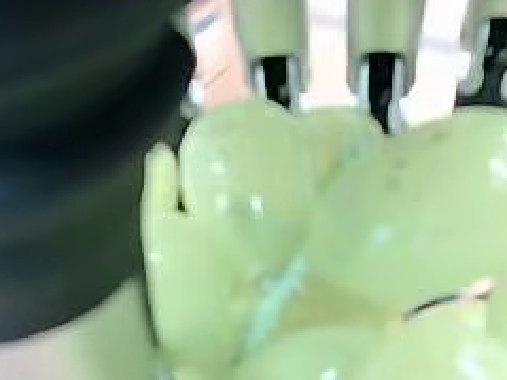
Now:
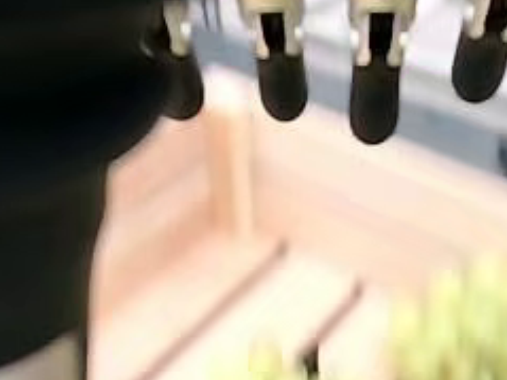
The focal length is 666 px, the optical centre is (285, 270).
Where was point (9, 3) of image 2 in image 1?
on the gripper
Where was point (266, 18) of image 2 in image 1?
on the gripper
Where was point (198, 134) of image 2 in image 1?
out of view
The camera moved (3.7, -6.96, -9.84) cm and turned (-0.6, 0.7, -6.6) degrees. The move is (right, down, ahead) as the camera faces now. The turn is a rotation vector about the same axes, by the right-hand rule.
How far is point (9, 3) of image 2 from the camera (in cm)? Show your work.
Match in image 1: it moves with the camera, so can't triangulate
Estimated depth ≈ 4.9 cm
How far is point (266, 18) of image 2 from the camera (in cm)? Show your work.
Match in image 1: it moves with the camera, so can't triangulate
Estimated depth ≈ 14.8 cm
